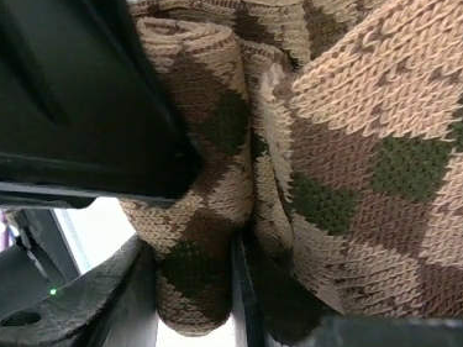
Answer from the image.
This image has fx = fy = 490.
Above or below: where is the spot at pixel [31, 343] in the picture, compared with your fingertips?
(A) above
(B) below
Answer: (B) below
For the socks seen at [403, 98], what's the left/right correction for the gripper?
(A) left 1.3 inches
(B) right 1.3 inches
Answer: (B) right 1.3 inches
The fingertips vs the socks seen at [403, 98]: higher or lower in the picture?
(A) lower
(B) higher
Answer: (A) lower
